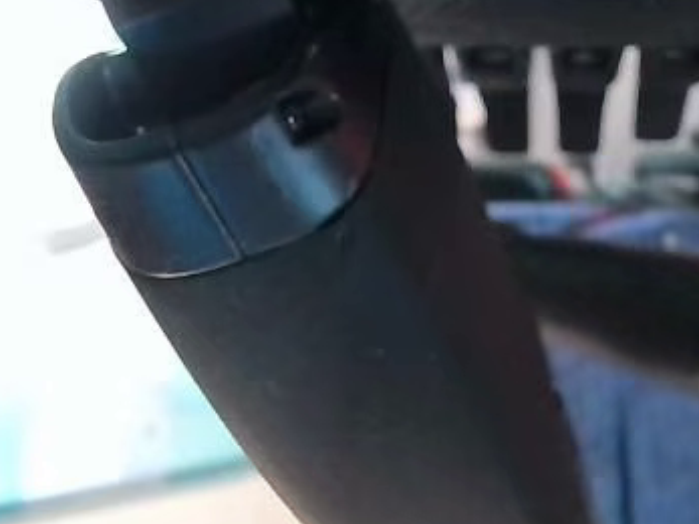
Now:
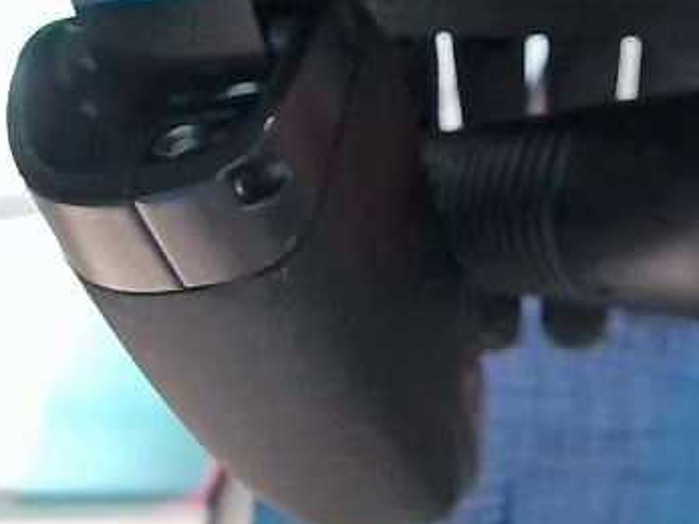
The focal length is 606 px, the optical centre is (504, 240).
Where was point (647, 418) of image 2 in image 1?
hidden
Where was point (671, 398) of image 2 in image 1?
hidden
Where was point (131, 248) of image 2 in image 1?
moved
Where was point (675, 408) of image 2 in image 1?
hidden
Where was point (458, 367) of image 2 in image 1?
on the gripper
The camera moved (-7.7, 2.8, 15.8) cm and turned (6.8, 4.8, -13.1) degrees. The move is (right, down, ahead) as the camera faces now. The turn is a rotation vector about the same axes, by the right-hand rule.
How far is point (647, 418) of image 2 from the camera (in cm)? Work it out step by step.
Same point in image 1: hidden, so can't triangulate
Depth ≈ 26.3 cm
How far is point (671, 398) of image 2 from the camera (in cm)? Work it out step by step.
Same point in image 1: hidden, so can't triangulate
Depth ≈ 27.9 cm
